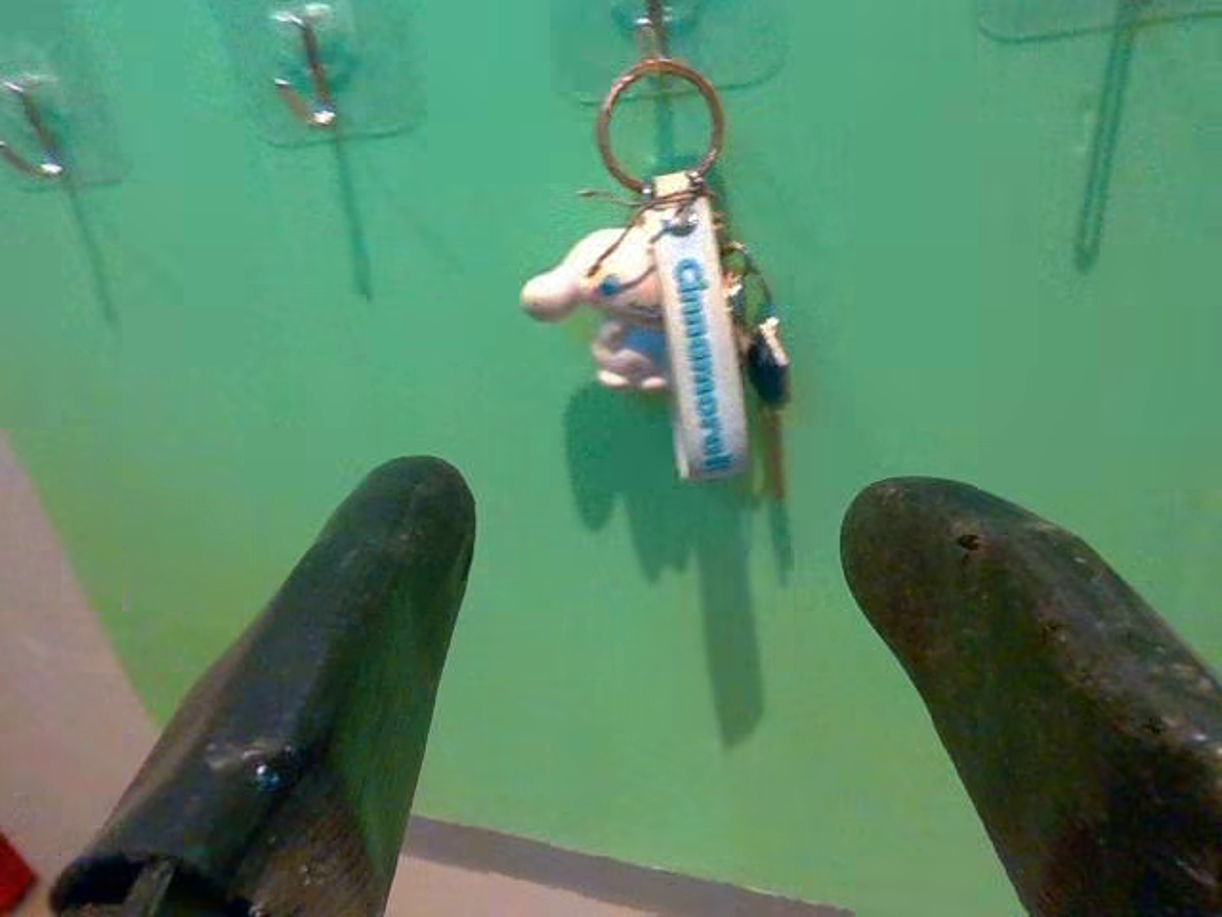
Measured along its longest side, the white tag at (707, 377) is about 5.7 cm.
